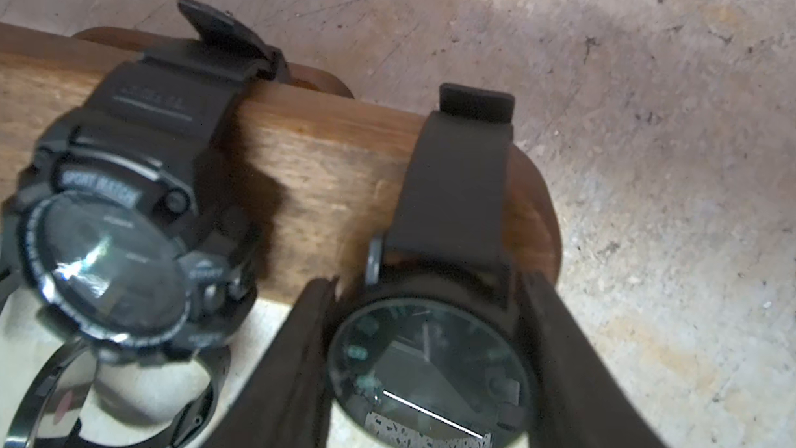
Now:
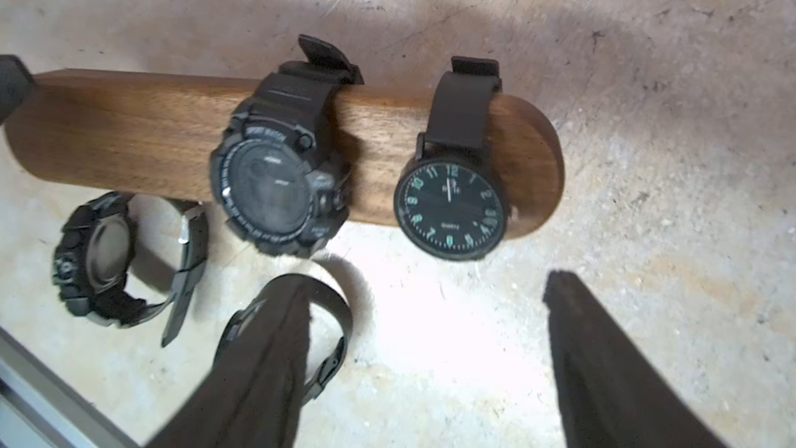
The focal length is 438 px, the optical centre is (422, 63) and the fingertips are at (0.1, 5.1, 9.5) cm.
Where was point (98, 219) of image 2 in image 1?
out of view
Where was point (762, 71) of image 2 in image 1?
[771, 119]
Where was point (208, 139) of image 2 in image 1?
out of view
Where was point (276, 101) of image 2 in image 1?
[128, 118]
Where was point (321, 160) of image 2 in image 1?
[207, 231]
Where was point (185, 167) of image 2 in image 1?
out of view
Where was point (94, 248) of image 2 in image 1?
out of view
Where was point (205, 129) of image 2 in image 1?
out of view
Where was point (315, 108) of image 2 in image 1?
[200, 135]
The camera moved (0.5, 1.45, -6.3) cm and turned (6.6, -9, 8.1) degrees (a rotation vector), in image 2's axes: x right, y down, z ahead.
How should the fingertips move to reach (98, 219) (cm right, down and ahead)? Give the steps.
Same point in image 1: out of view, so can't triangulate
Depth ~ 24.6 cm
Right of the camera ~ -18.3 cm
Down from the camera ~ 8.2 cm
Offset = (right, down, depth) - fingertips = (-18.3, 8.2, 24.6) - (0.1, 5.1, 9.5) = (-18.4, 3.1, 15.1) cm
If I closed now, would that point be between the fingertips? no
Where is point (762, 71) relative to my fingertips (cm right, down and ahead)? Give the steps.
Same point in image 1: (771, 119)
Lens distortion: small
With the camera's turn undone = (771, 119) rotated by (-6.6, 9, -8.1) degrees = (918, 120)
Parallax in x = 918 - 762 = 156 px
Pixels from centre = 918 - 422 = 496 px
Depth = (focal length * move right - pixels from centre * move ahead) / parallax = (438 * 0.5 - 496 * (-6.3)) / 156 = (219 - (-3124.8)) / 156 = 3343.8 / 156 = 21.4 cm
Right of the camera = (x - centre x) * depth / focal length = (762 - 422) * 21.4 / 438 = 16.6 cm
Down from the camera = (y - centre y) * depth / focal length = (71 - 63) * 21.4 / 438 = 0.4 cm
Offset = (right, down, depth) - fingertips = (16.6, 0.4, 21.4) - (0.1, 5.1, 9.5) = (16.5, -4.7, 11.9) cm
If I closed now, would that point be between the fingertips? no
